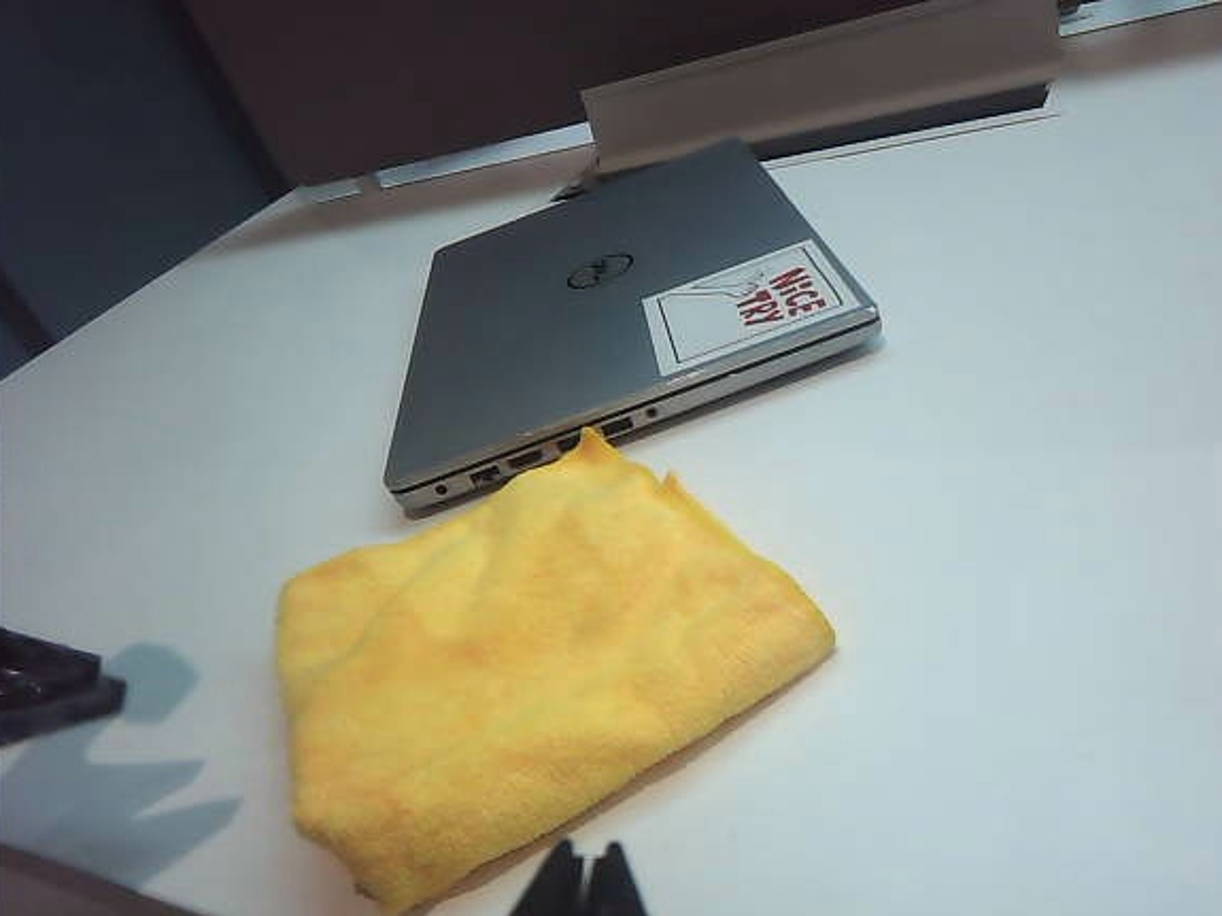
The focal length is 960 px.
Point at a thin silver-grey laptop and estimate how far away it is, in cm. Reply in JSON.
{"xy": [598, 321], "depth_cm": 49.4}
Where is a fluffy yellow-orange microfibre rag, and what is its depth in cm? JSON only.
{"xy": [530, 672], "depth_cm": 29.9}
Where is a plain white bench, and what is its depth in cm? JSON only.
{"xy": [1095, 555], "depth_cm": 28.5}
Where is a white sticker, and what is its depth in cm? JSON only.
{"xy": [759, 302], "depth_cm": 45.2}
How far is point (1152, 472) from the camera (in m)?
0.30
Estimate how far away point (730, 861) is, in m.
0.24
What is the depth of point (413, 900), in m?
0.25
